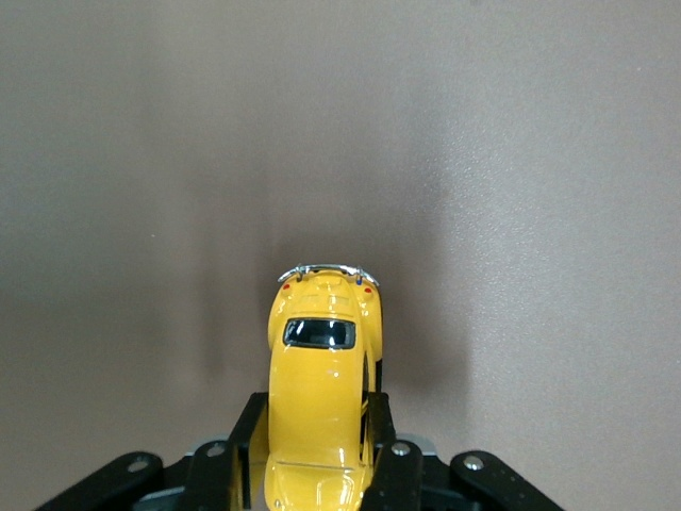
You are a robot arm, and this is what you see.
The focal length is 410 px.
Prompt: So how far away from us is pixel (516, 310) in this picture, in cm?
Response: 16.8 cm

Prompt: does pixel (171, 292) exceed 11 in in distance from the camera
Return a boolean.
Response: false

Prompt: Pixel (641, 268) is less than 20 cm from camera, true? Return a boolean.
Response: true

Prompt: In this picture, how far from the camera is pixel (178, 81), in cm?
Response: 17.9 cm

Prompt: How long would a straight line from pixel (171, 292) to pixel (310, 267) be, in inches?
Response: 2.7 in

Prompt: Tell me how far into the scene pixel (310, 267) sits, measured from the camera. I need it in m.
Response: 0.168 m

